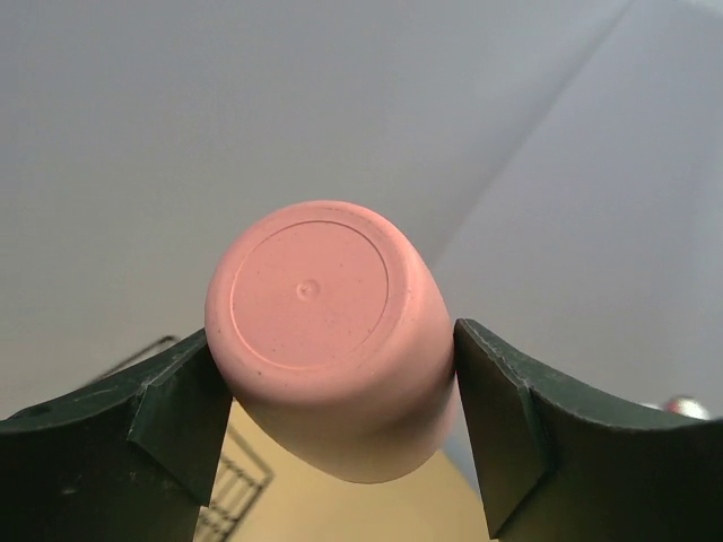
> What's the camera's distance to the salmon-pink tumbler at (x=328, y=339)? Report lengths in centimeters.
9.8
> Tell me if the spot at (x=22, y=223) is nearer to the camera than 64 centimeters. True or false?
true
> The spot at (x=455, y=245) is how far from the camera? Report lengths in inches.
38.8
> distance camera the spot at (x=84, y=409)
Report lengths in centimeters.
7.5
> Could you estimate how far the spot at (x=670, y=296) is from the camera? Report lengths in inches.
29.2
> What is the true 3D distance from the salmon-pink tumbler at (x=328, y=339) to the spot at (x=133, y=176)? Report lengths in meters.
0.420
